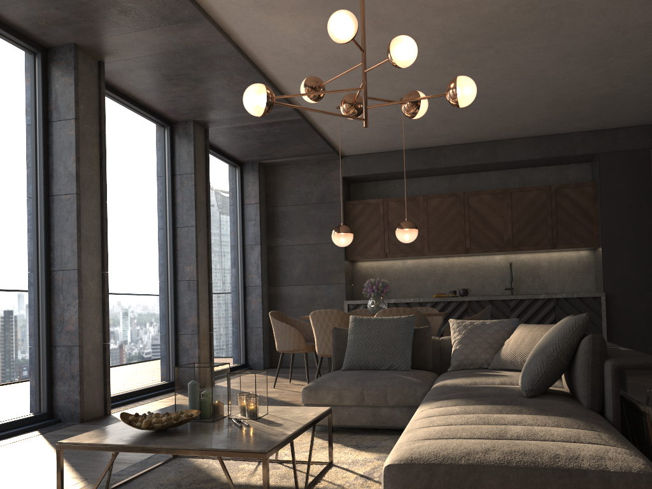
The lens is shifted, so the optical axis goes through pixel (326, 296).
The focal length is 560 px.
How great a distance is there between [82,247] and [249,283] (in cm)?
373

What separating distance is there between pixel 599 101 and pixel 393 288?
3614 mm

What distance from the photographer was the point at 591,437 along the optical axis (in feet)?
6.33

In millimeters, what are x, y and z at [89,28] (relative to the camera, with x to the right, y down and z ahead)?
(-1786, -2022, 4246)

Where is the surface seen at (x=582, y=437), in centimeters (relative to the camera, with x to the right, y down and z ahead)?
(88, 49, 193)

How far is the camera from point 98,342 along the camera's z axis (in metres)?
4.68

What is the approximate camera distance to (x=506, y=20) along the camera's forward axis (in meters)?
4.40

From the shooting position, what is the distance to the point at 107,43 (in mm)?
4494

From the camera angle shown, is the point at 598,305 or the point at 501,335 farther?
the point at 598,305

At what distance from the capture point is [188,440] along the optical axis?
2267 millimetres

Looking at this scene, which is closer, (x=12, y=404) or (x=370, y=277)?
(x=12, y=404)

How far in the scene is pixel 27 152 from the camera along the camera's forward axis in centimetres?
436

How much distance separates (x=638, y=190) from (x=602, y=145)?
733 mm

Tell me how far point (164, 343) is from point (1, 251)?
90.3 inches

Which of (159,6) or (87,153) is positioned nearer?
(159,6)

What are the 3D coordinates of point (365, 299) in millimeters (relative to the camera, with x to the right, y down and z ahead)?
(594, 53, 8526)

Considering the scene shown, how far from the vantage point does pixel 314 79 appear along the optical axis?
4165mm

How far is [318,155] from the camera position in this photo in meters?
7.90

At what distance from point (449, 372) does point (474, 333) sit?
350mm

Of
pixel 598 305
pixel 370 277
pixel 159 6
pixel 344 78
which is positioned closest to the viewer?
pixel 159 6

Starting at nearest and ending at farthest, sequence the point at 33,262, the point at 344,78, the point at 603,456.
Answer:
1. the point at 603,456
2. the point at 33,262
3. the point at 344,78

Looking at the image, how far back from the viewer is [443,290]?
27.0 ft

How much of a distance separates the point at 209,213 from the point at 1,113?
2.72m
